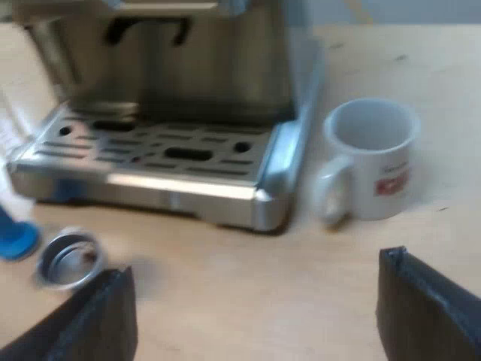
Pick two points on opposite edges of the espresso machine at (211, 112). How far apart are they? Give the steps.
True size ≈ 32.7 cm
Opposite edges: (55, 108), (314, 116)
Apparent size = √((314 − 55)² + (116 − 108)²) = 259 px
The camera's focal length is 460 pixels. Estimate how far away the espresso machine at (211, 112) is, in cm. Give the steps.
Distance = focal length × true size / apparent size = 460 × 32.7 / 259 = 58.1 cm
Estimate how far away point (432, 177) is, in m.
0.497
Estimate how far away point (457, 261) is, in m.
0.422
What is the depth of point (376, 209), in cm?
45.3
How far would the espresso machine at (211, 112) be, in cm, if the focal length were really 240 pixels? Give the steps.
Distance = focal length × true size / apparent size = 240 × 32.7 / 259 = 30.3 cm
